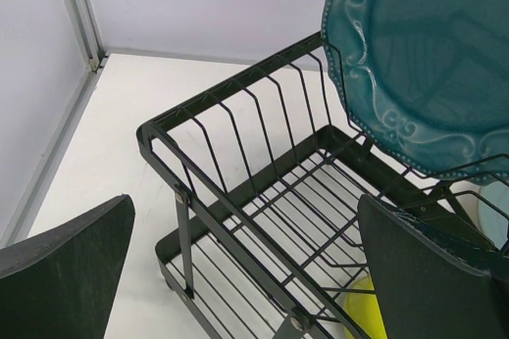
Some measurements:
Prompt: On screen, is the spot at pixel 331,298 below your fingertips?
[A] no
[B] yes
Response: B

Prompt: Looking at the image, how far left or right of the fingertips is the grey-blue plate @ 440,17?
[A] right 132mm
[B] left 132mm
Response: A

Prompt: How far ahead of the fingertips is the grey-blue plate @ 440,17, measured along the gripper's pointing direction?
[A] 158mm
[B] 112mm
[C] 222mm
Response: A

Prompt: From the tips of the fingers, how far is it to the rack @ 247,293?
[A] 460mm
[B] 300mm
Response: B

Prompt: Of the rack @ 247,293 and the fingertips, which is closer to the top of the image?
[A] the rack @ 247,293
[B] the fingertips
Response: B

